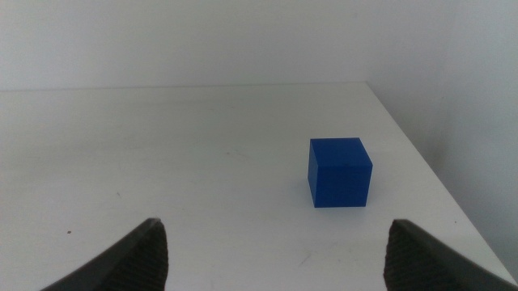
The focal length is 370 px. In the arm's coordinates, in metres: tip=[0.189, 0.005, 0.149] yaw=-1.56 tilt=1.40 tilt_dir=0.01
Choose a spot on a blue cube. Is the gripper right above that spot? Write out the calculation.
Blue cube: pixel (339, 172)
Going straight down, the gripper lands: below the image
Gap right in the image ≈ 0.069 m
Gap up in the image ≈ 0.196 m
Image right, in the arm's axes = (cos(yaw), sin(yaw)) = (cos(-1.56), sin(-1.56)) = (0.011, -1.000)
Image up, in the arm's axes = (-sin(yaw), cos(yaw)) = (1.000, 0.011)
Move = gap right × image right + gap up × image up = 0.069 × (0.011, -1.000) + 0.196 × (1.000, 0.011) = (0.197, -0.067) m
New position = tip + move = (0.189, 0.005) + (0.197, -0.067) = (0.386, -0.062) m
Distance to move = √(0.197² + (-0.067)²) = 0.208 m
Lined up (within 0.02 m)? 0.208 ≥ 0.02, so no
